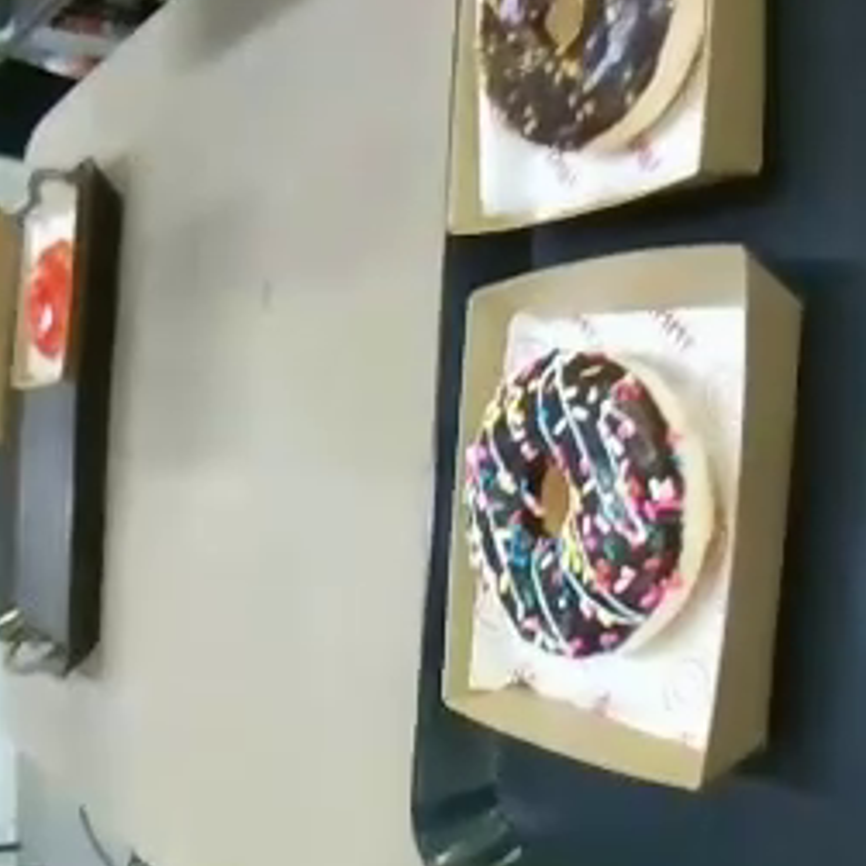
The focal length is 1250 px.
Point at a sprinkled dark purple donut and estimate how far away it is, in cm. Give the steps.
Pixel: (588, 584)
Endpoints: (574, 353), (574, 657)
Span in pixels = 657 - 353 = 304 px
Actual span ≈ 8.9 cm
Distance from the camera = focal length * actual span / span in pixels = 1250 * 8.9 / 304 = 36.6 cm
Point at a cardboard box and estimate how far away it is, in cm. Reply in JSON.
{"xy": [674, 277], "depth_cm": 32.6}
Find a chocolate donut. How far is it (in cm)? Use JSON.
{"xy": [598, 1], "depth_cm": 35.3}
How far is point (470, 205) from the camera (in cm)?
42.3
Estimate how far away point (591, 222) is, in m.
0.399
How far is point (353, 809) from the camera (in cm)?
55.3
